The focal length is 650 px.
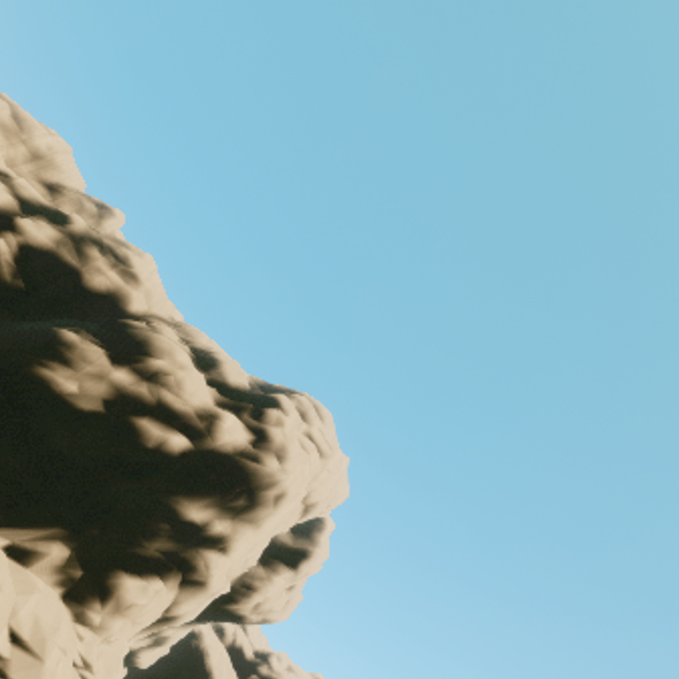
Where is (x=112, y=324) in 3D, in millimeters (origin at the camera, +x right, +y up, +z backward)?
(-9992, 534, -27958)

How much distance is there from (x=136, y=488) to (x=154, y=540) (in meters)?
2.07

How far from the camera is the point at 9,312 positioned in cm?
2631

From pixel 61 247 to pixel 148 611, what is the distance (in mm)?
17740

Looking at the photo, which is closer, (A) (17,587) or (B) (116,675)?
(A) (17,587)

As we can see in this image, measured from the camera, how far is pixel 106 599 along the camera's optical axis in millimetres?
20962

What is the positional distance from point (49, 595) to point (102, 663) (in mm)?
3108

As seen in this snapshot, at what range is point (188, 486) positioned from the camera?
23564 millimetres

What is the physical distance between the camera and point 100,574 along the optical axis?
21228mm

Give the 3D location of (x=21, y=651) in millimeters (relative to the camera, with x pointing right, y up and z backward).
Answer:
(-9048, -8865, -17418)

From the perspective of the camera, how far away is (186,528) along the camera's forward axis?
2375cm

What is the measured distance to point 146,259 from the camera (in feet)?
115

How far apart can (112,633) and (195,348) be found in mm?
12905

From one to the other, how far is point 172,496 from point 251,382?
9.48 m

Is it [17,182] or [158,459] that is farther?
[17,182]

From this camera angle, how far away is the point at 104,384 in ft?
74.9

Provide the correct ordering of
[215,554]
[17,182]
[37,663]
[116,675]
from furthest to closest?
1. [17,182]
2. [215,554]
3. [116,675]
4. [37,663]

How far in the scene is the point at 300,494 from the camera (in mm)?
26477

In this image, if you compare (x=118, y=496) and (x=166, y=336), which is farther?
(x=166, y=336)

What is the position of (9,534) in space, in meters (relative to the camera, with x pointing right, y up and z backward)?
(-10.48, -6.21, -19.69)

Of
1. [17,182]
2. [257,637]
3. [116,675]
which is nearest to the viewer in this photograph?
[116,675]

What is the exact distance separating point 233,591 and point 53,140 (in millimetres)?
28437

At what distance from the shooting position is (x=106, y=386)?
22.9m
